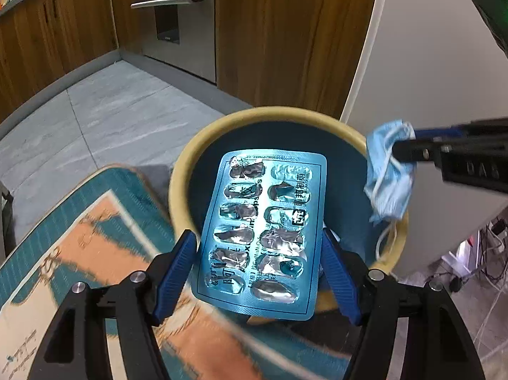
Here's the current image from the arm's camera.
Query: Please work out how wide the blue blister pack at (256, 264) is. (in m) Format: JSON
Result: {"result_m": 0.064}
